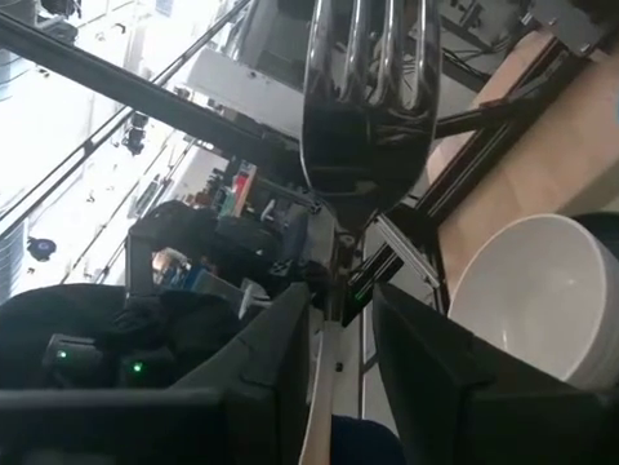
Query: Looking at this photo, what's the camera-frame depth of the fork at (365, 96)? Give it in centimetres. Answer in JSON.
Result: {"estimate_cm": 9.9}
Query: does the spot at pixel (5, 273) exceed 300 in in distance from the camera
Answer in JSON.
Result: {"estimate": false}
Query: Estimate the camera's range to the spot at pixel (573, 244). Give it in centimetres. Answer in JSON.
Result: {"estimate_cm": 30.6}
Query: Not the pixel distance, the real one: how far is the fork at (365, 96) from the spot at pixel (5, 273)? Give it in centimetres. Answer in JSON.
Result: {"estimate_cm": 432.9}
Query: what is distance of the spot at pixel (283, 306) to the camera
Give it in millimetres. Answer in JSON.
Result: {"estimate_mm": 85}
